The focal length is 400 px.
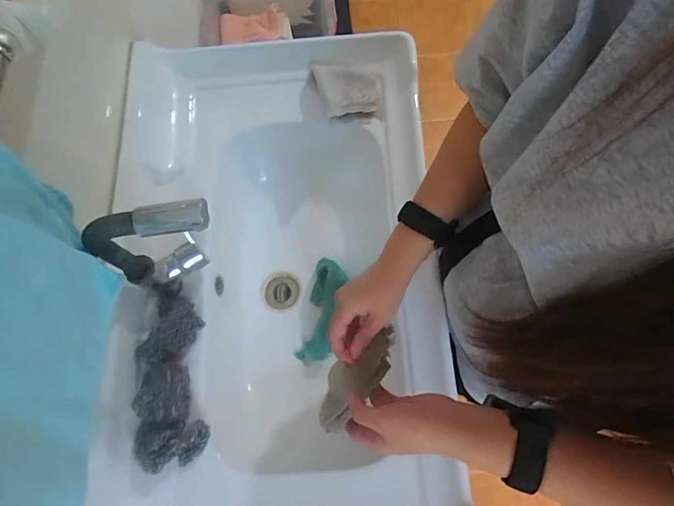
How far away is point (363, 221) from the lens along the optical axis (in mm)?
727

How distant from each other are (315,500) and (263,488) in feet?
0.23

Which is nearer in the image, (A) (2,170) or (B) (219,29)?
(A) (2,170)

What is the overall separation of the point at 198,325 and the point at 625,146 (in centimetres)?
52.5

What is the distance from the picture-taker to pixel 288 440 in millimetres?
581

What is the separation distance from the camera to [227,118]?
666 millimetres

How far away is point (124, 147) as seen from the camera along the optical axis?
23.62 inches

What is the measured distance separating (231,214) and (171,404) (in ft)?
1.07

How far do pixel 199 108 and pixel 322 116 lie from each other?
0.668 ft

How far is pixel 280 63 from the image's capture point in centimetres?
67.3

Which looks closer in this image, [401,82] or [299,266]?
[401,82]

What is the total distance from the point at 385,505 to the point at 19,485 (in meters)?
0.40

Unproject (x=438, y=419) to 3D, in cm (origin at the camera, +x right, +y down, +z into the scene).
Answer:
(9.2, 15.2, 36.1)

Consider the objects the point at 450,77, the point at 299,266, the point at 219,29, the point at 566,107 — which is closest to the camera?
the point at 566,107

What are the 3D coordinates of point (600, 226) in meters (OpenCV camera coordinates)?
(0.152, -0.015, 0.229)

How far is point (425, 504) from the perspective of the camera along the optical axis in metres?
0.50

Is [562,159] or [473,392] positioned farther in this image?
[473,392]

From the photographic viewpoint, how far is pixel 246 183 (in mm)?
695

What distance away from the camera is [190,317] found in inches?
22.33

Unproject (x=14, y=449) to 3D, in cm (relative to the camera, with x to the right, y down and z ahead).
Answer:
(-23.5, 14.3, 28.9)

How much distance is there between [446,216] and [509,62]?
0.519ft

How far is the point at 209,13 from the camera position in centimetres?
100.9

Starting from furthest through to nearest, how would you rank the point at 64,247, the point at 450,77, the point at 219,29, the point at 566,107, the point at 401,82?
1. the point at 450,77
2. the point at 219,29
3. the point at 401,82
4. the point at 64,247
5. the point at 566,107
